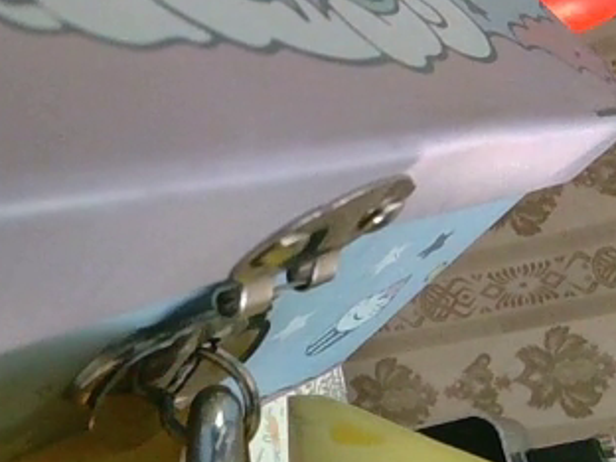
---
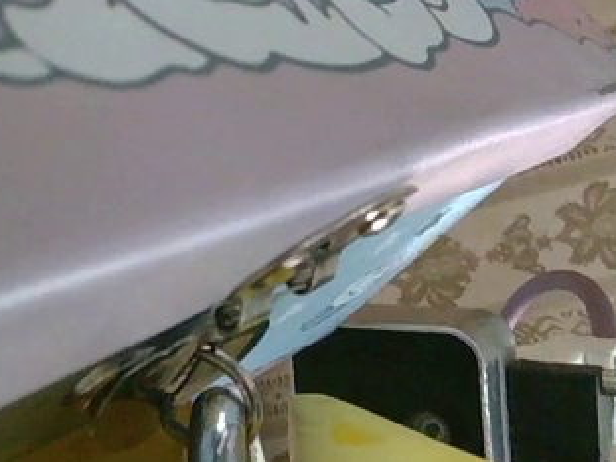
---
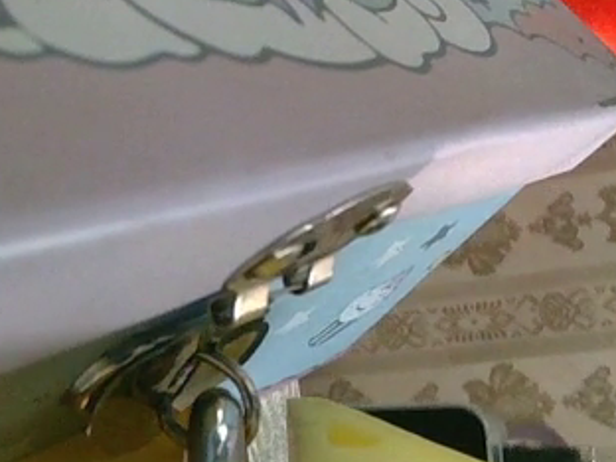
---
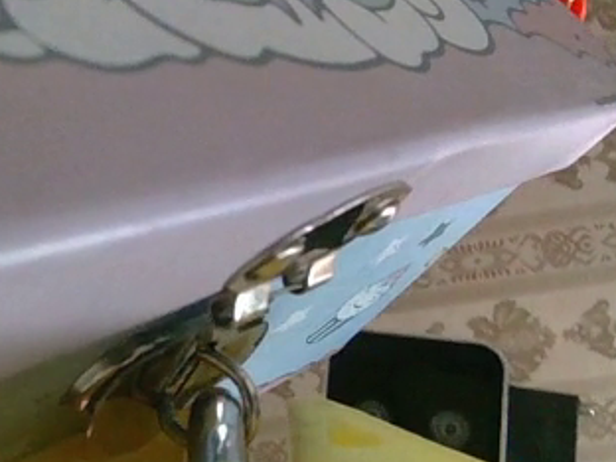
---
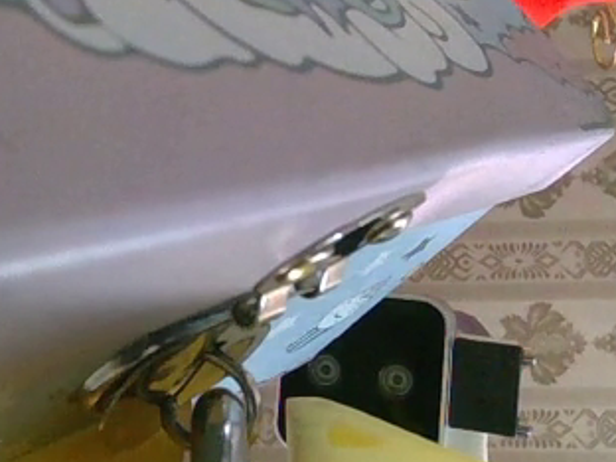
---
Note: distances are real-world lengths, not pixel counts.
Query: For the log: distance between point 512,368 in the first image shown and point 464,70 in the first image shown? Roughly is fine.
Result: Estimated: 22 inches.
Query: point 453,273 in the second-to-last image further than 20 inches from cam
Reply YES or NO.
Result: YES
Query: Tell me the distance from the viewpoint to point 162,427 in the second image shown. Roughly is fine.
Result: It's roughly 3 inches from the lens.
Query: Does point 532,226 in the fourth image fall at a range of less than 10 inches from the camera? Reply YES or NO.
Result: NO
